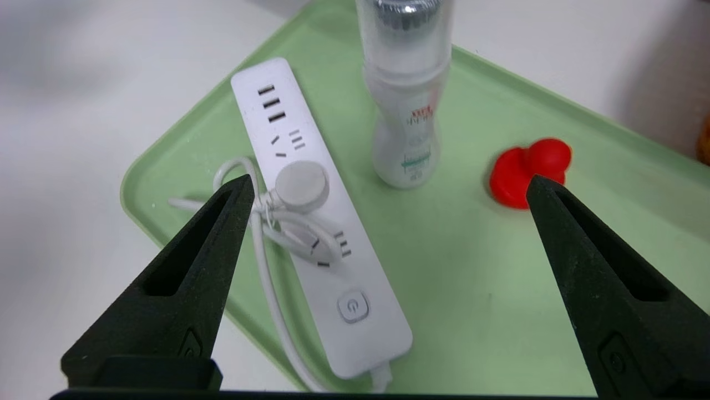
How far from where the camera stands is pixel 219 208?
102 mm

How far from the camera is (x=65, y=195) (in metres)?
0.297

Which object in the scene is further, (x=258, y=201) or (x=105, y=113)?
(x=105, y=113)

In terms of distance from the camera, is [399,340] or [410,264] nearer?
[399,340]

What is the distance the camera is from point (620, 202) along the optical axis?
240 millimetres

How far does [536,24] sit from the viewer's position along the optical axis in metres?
0.314

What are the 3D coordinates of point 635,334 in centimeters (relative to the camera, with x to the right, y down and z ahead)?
(5.3, 2.5, 6.7)

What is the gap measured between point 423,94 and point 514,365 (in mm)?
163

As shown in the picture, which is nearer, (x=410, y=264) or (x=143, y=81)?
(x=410, y=264)

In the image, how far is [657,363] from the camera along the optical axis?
62mm

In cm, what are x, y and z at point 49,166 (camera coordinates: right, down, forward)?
(-26.9, -3.1, 31.0)

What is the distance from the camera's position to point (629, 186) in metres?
0.244

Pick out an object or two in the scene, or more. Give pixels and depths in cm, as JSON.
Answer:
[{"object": "power strip", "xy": [345, 213], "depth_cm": 22.5}]

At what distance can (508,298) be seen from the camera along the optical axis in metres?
0.224

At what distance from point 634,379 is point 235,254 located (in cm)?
9.6

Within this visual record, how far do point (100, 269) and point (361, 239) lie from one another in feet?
0.663

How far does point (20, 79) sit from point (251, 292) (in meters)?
0.347

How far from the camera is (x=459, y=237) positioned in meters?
0.242
